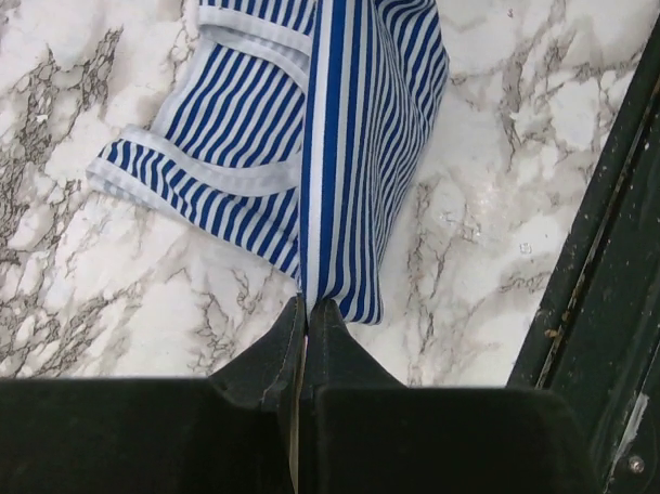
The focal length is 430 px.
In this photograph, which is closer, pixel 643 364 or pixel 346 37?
pixel 346 37

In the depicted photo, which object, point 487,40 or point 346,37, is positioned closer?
point 346,37

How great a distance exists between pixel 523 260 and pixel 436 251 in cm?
6.6

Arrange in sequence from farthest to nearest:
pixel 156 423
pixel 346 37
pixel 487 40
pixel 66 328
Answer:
pixel 487 40, pixel 66 328, pixel 346 37, pixel 156 423

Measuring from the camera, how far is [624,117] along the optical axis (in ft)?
1.068

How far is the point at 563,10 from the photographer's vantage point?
0.334 m

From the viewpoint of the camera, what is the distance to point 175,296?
30.8 centimetres

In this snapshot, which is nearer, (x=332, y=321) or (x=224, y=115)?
(x=332, y=321)

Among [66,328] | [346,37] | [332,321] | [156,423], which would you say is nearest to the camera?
[156,423]

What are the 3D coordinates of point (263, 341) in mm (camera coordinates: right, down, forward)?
(-16, 22, 100)

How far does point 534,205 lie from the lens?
31.8cm

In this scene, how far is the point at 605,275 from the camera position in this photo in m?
0.315

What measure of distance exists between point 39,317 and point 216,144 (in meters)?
0.180

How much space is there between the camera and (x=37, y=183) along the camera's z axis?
1.035 feet

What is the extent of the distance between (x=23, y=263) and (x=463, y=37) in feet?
1.226

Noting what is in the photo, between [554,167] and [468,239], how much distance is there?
0.088m

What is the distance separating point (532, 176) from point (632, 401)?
181 mm

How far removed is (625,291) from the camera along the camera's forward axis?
0.313 m

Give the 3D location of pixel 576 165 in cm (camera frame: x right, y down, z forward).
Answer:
(18.8, -6.2, 32.1)

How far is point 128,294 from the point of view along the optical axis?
0.308 metres

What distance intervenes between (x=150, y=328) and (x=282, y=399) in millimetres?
272

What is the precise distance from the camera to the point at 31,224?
12.30 inches

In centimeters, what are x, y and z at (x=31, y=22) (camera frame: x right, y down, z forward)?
(-22.9, -17.2, 32.8)
